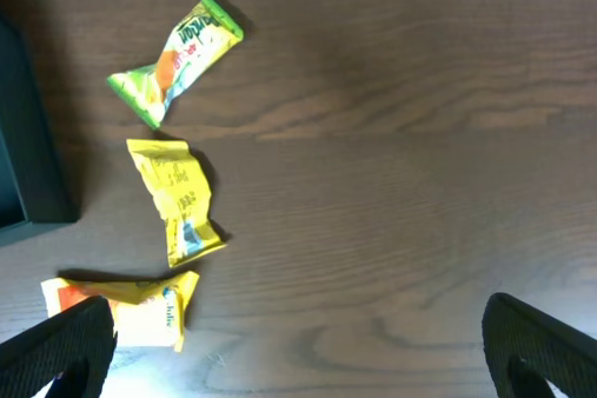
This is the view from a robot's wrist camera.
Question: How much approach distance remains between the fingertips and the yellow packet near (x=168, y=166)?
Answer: approximately 0.224m

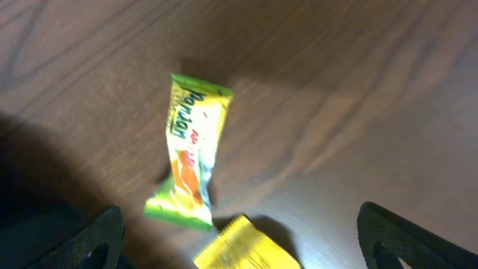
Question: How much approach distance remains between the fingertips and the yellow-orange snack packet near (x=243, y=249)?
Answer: approximately 0.064m

